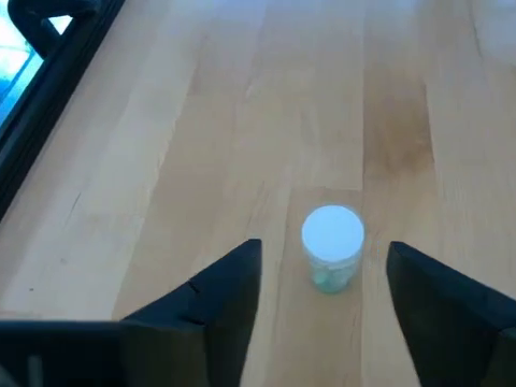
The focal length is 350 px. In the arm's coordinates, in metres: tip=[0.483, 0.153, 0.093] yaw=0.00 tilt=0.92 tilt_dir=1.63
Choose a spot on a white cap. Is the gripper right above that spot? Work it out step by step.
White cap: pixel (332, 230)
Going straight down, the gripper lands at: (326, 325)
Offset right in the picture ≈ 0.003 m
Offset up in the picture ≈ 0.025 m
Picture right, in the arm's axes = (cos(yaw), sin(yaw)) = (cos(0.00), sin(0.00)) = (1.000, 0.000)
Picture up, in the arm's axes = (-sin(yaw), cos(yaw)) = (0.000, 1.000)
Move = offset right × picture right + offset up × picture up = 0.003 × (1.000, 0.000) + 0.025 × (0.000, 1.000) = (0.003, 0.025) m
New position = tip + move = (0.483, 0.153) + (0.003, 0.025) = (0.486, 0.178) m
Length of the move = √(0.003² + 0.025²) = 0.025 m
Lined up (within 0.02 m)? 0.025 ≥ 0.02, so no
